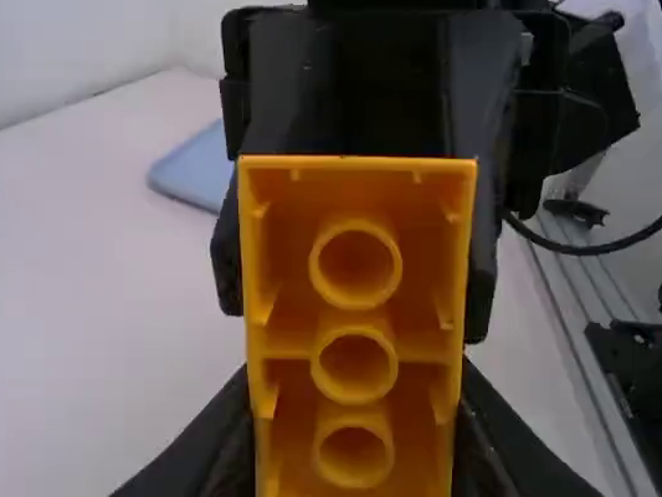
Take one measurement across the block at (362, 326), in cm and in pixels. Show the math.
Real span ~ 3.4 cm
Endpoints: (246, 326), (462, 326)
Span in the image = 462 - 246 = 216 px
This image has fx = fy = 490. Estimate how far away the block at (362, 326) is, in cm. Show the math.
Distance = focal length * real span / span in the image = 490 * 3.4 / 216 = 7.7 cm
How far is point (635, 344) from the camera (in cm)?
51.2
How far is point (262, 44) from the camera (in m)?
0.117
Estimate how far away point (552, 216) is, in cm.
86.8
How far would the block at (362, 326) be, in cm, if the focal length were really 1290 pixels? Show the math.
Distance = focal length * real span / span in the image = 1290 * 3.4 / 216 = 20.3 cm
